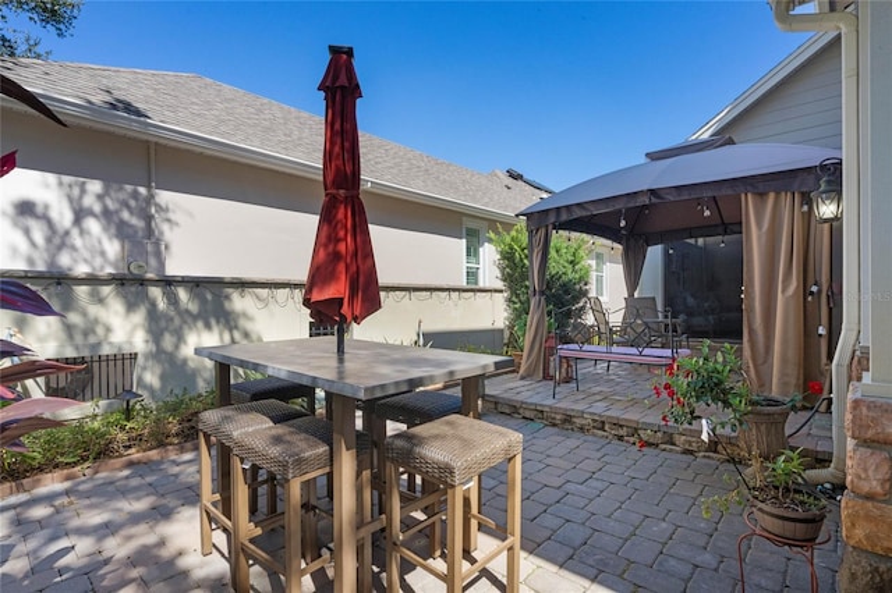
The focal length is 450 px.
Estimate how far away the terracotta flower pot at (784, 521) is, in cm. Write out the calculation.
Edges: (751, 512), (824, 522)
True size: about 34.8 cm
Apparent size = sqrt((824 - 751)^2 + (522 - 512)^2) = 74 px
Distance from the camera = focal length * true size / apparent size = 450 * 34.8 / 74 = 211.6 cm
